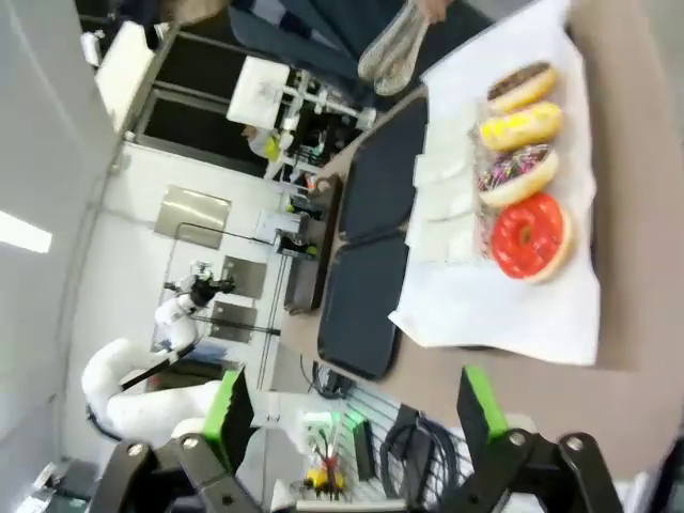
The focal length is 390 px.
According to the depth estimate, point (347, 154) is 40.7 inches from the camera.
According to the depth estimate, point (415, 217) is 21.8 inches from the camera.
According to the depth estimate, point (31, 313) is 91.9 inches from the camera.
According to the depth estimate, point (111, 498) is 2.6 inches from the camera.
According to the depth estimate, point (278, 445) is 113.9 inches from the camera.
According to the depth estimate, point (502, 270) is 14.8 inches from the camera.
